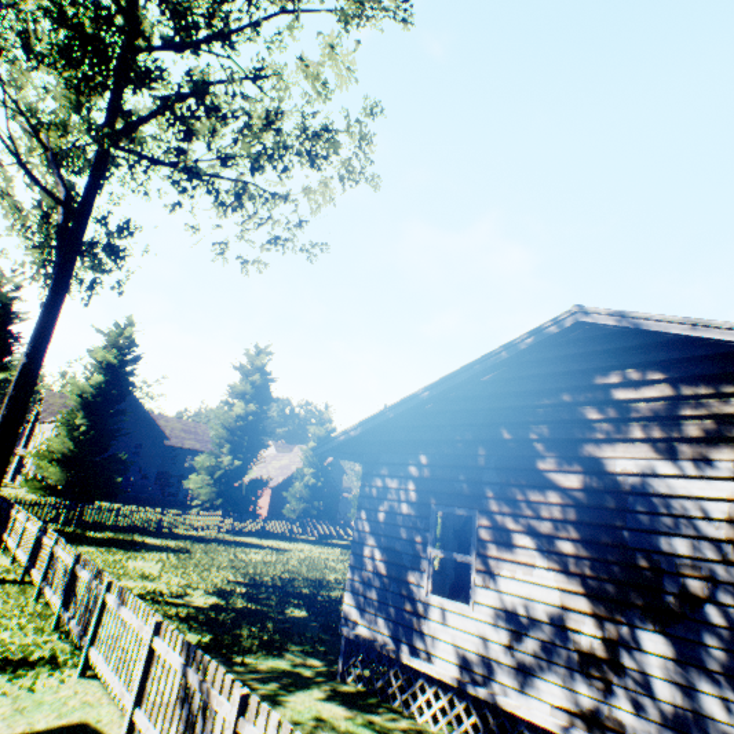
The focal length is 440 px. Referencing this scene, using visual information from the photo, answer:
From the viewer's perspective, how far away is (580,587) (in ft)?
20.2

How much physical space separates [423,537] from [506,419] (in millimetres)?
2716

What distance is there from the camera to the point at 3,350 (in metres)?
23.6

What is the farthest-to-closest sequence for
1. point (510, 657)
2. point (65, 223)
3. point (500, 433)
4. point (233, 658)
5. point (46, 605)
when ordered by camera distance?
point (65, 223) > point (46, 605) > point (233, 658) > point (500, 433) > point (510, 657)

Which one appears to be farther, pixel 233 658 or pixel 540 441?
pixel 233 658

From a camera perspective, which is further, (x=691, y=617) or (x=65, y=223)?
(x=65, y=223)

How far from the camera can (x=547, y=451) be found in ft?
23.0

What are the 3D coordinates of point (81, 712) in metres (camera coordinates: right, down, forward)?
(-3.99, 4.86, 6.70)

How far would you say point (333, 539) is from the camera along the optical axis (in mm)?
36010

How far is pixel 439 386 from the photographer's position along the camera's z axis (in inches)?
331

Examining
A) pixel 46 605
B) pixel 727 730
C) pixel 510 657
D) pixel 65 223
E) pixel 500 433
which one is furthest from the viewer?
pixel 65 223

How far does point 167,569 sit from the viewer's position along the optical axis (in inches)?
673

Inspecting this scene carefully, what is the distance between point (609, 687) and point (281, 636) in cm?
759

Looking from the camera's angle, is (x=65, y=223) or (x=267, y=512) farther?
(x=267, y=512)

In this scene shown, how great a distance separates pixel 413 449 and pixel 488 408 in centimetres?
189

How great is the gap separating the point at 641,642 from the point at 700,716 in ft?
2.63

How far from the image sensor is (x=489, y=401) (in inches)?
319

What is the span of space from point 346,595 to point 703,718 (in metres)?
6.12

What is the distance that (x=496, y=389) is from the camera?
8.06 m

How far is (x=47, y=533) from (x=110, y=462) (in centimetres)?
1650

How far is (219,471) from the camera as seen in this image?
30.8 metres

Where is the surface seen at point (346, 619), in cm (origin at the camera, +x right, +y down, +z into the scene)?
(-37, 505, 914)

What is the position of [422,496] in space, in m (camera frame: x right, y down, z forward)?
(1.10, 2.49, 8.62)
